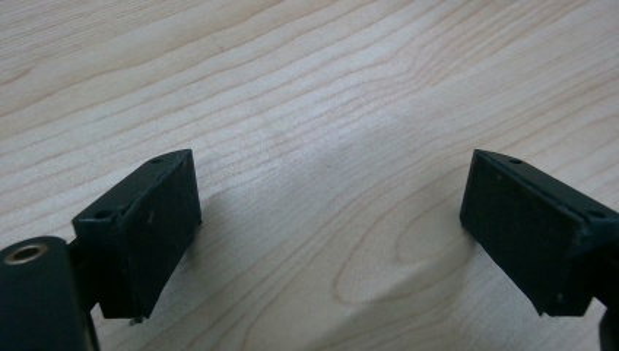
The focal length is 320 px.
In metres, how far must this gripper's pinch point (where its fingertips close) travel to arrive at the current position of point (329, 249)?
0.024

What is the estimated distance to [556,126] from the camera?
11.9 cm

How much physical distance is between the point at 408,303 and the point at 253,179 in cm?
6.3

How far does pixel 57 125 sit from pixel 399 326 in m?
0.138

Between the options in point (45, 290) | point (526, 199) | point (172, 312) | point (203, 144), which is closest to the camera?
point (45, 290)

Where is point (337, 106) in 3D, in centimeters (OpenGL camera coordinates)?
(1.1, 2.7, -12.2)

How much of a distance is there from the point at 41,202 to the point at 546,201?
0.145 m

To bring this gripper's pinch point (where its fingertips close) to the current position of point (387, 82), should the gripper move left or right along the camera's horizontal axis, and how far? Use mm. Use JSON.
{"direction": "right", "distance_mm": 21}

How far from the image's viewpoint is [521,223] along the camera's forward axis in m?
0.073

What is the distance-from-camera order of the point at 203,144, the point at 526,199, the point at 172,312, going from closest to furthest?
the point at 526,199 → the point at 172,312 → the point at 203,144

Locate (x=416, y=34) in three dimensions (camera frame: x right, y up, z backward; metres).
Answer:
(0.046, 0.061, -0.137)

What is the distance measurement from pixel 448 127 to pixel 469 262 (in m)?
0.049

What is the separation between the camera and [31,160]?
0.364ft

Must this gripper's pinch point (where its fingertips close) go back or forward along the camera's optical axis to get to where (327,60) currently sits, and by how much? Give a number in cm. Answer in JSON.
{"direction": "forward", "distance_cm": 1.9}

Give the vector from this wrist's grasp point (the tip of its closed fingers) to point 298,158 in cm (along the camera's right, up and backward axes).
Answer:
(-1.4, 0.8, -0.2)

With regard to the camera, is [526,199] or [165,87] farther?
[165,87]

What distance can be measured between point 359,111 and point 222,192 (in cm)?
5.9

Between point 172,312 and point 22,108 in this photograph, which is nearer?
point 172,312

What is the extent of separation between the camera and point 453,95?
0.124m

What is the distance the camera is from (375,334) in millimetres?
91

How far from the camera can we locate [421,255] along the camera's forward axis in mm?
100

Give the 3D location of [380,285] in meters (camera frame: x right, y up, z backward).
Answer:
(0.022, -0.034, -0.097)

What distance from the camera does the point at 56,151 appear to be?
0.113 meters

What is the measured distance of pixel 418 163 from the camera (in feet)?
0.370

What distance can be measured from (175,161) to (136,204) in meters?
0.020

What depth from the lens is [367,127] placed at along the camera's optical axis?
0.118 meters
